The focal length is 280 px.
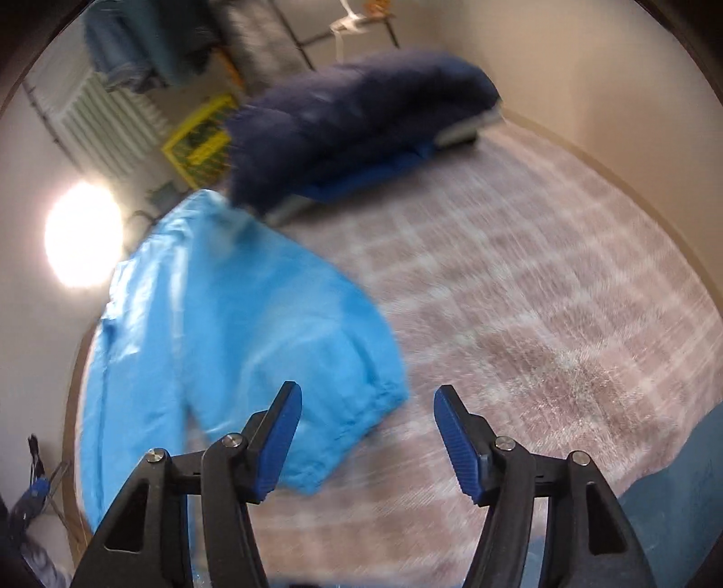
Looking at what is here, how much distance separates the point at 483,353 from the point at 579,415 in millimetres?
72

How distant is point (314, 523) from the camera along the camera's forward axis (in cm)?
13.8

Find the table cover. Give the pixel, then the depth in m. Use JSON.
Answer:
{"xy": [520, 281], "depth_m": 0.167}

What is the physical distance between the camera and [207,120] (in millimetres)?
735

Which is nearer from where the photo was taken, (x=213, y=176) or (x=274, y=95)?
(x=274, y=95)

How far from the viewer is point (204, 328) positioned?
9.53 inches

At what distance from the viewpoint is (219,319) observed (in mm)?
247

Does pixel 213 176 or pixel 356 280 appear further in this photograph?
pixel 213 176

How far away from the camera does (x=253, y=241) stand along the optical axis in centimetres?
29.4

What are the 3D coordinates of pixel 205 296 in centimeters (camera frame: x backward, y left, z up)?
(-26.9, 16.8, 1.9)

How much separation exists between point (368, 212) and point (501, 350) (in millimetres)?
176

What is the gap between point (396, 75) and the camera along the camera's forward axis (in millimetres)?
172

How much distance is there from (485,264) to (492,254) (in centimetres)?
1.1

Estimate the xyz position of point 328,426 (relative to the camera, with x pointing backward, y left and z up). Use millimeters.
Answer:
(-152, 19, -65)

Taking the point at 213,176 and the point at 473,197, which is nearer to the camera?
the point at 473,197

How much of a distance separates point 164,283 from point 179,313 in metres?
0.129

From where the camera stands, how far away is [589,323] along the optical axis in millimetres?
133

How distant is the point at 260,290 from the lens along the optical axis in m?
0.249
